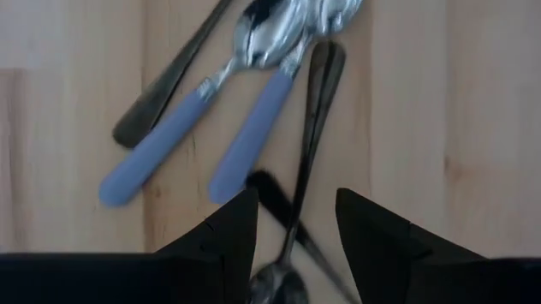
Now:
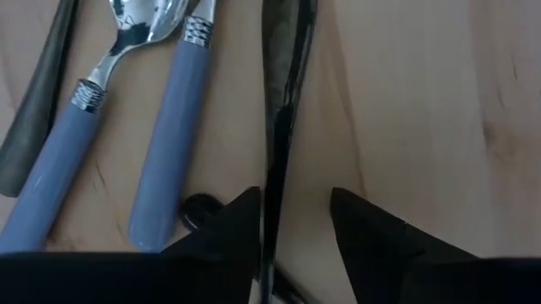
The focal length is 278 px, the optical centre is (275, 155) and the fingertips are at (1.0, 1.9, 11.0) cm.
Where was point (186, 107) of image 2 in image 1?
[270, 113]
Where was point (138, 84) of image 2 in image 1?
[238, 91]
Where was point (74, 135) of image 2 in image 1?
[190, 114]
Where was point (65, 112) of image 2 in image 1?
[187, 97]
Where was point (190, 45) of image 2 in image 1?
[283, 75]
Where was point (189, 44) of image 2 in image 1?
[283, 75]
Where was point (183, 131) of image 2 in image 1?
[265, 127]
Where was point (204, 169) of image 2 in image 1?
[269, 154]
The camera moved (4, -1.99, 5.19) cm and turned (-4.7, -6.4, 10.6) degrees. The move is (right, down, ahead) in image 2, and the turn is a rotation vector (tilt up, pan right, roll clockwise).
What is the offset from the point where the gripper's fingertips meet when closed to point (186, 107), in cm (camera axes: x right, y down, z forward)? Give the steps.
Same point in image 1: (270, 113)
Lens distortion: small
Corrected for the turn = (270, 113) rotated by (4.7, 6.4, -10.6) degrees = (291, 88)
Disparity in x = 291 - 186 = 105 px
Pixels from centre = 291 - 275 = 16 px
Depth = (focal length * move right - pixels from centre * move ahead) / disparity = (278 * 4 - 16 * 5.19) / 105 = (1112 - 83.04) / 105 = 1028.96 / 105 = 9.8 cm
Right of the camera = (x - centre x) * depth / focal length = (186 - 275) * 9.8 / 278 = -3.1 cm
Down from the camera = (y - centre y) * depth / focal length = (107 - 155) * 9.8 / 278 = -1.7 cm
Offset = (right, down, depth) - fingertips = (-3.1, -1.7, 9.8) - (1.0, 1.9, 11.0) = (-4.1, -3.6, -1.2) cm
Would closing now pinch that exact spot? no
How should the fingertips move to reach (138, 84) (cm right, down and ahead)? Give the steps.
Same point in image 1: (238, 91)
Lens distortion: small
Corrected for the turn = (238, 91) rotated by (4.7, 6.4, -10.6) degrees = (255, 73)
Disparity in x = 255 - 138 = 117 px
Pixels from centre = 255 - 275 = -20 px
Depth = (focal length * move right - pixels from centre * move ahead) / disparity = (278 * 4 - (-20) * 5.19) / 117 = (1112 - (-103.8)) / 117 = 1215.8 / 117 = 10.4 cm
Right of the camera = (x - centre x) * depth / focal length = (138 - 275) * 10.4 / 278 = -5.1 cm
Down from the camera = (y - centre y) * depth / focal length = (84 - 155) * 10.4 / 278 = -2.7 cm
Offset = (right, down, depth) - fingertips = (-5.1, -2.7, 10.4) - (1.0, 1.9, 11.0) = (-6.1, -4.6, -0.6) cm
Would closing now pinch that exact spot? no
